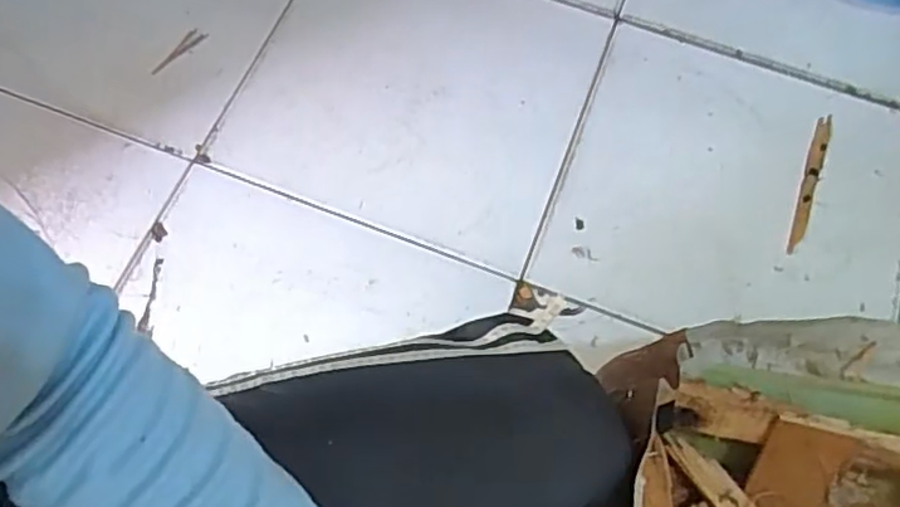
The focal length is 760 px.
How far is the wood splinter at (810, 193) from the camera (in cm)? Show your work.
Edge pixels: (826, 116), (792, 254)
Actual span ~ 16.7 cm
Apparent span = sqrt((826 - 792)**2 + (254 - 116)**2) = 142 px
Distance = focal length * actual span / apparent span = 760 * 16.7 / 142 = 89.4 cm
